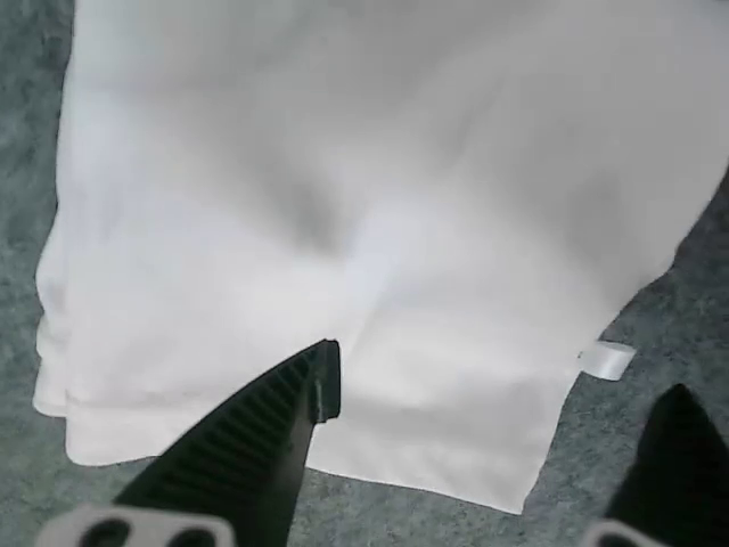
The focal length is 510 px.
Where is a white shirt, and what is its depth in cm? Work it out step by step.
Pixel: (341, 171)
Edge pixels: (41, 256), (673, 256)
Apparent size = 673 - 41 = 632 px
True size ~ 19.4 cm
Depth = focal length * true size / apparent size = 510 * 19.4 / 632 = 15.7 cm
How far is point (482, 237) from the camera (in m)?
0.155
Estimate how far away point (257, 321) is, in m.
0.168
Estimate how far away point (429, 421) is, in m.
0.187
